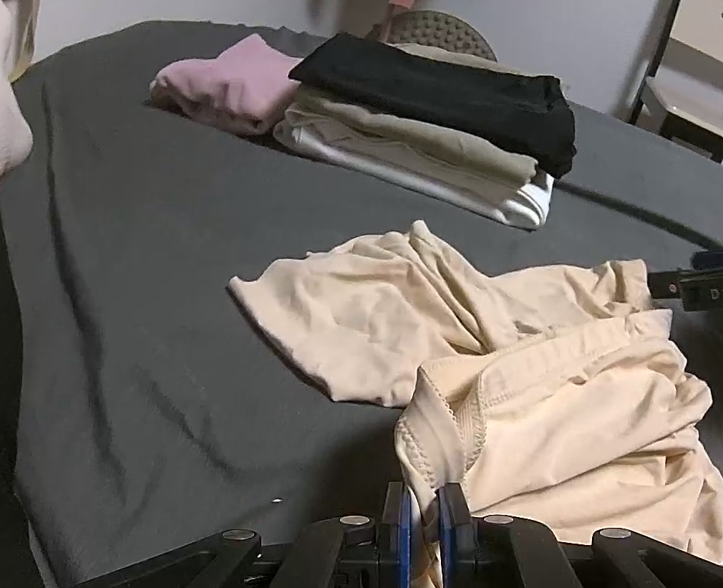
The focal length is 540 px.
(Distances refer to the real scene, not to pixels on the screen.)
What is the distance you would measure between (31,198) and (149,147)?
0.106 m

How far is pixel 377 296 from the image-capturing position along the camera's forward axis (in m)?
0.292

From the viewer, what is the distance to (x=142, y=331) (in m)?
0.258

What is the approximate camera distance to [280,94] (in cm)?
42.0

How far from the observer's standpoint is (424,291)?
0.295 metres

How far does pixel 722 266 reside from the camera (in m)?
0.286

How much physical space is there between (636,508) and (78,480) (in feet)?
0.763

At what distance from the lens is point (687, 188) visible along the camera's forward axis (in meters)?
0.511

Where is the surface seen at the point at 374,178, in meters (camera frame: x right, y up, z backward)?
(0.008, 0.088, -0.402)

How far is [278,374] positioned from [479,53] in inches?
65.15

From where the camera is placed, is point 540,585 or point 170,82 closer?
point 540,585

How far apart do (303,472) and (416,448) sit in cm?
8.2

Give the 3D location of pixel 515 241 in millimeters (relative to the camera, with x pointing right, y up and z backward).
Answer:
(107, 38, -365)

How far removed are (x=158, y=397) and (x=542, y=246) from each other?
27.2cm

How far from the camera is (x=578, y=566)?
0.080 m

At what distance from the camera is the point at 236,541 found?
0.291 ft

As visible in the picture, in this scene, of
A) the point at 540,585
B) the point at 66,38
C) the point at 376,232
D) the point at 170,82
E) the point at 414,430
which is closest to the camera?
the point at 540,585

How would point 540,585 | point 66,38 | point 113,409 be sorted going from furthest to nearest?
1. point 66,38
2. point 113,409
3. point 540,585

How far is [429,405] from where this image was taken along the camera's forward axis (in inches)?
6.08

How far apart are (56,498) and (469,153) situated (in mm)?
327

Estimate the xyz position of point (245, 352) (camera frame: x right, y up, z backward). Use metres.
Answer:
(-0.057, -0.027, -0.258)

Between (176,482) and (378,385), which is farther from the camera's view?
(378,385)

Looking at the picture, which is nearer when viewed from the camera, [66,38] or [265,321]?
[265,321]
